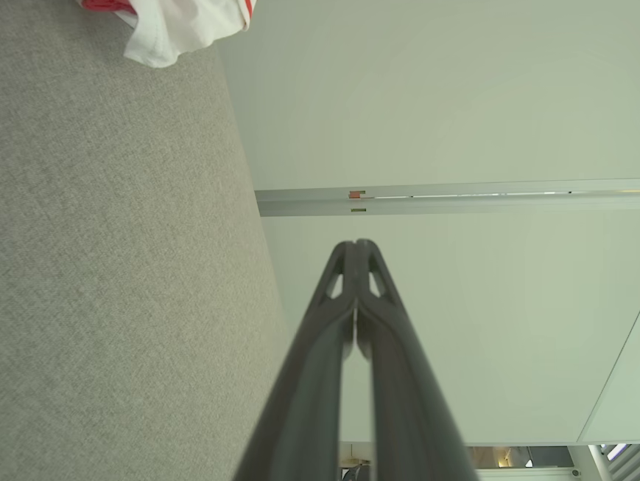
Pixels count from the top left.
Query: The spot at pixel (77, 437) is it farther from camera than the spot at pixel (499, 265)?
A: No
B: Yes
Result: A
Query: How far do you reckon the spot at pixel (316, 179) is from the spot at pixel (17, 463)?
A: 26.9 inches
B: 37.8 inches
C: 19.2 inches
Result: A
Query: How much distance separates the camera from the spot at pixel (564, 392)?
A: 71.3 inches
B: 41.5 inches
Result: B
Query: Which of these two is further from the camera: the spot at pixel (252, 40), the spot at pixel (17, 463)?
A: the spot at pixel (252, 40)
B: the spot at pixel (17, 463)
Result: A
